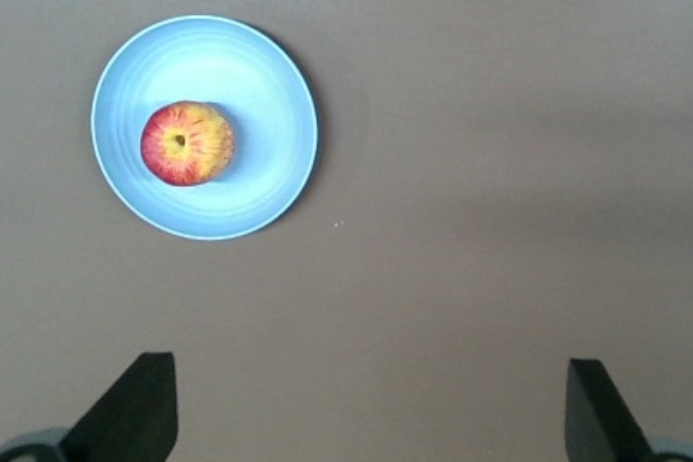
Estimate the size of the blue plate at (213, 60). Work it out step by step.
Physical span ≈ 20.0 cm
Opposite edges: (91, 127), (317, 127)
Apparent span = 317 - 91 = 226 px
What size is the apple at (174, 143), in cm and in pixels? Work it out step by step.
Physical span ≈ 7.4 cm
Opposite edges: (141, 143), (233, 143)
Apparent span = 233 - 141 = 92 px
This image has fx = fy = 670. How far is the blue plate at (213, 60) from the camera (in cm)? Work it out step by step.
Distance = focal length · physical span / apparent span = 670 · 20.0 / 226 = 59.3 cm
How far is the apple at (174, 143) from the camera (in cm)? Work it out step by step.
Distance = focal length · physical span / apparent span = 670 · 7.4 / 92 = 53.9 cm
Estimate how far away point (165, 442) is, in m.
0.146
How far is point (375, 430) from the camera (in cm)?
65.5
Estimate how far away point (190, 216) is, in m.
0.605
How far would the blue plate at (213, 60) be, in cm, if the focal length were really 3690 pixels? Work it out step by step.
Distance = focal length · physical span / apparent span = 3690 · 20.0 / 226 = 326.5 cm
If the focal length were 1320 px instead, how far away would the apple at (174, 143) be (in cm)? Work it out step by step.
Distance = focal length · physical span / apparent span = 1320 · 7.4 / 92 = 106.2 cm
